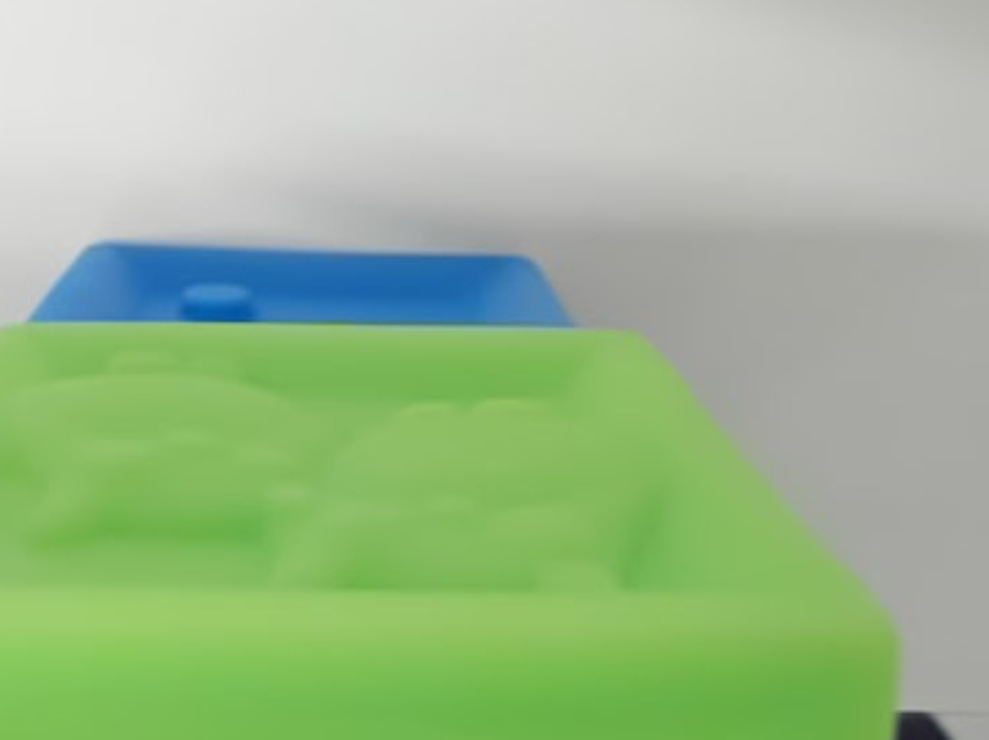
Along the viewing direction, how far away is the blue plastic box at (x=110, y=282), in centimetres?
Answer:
14.9 cm.
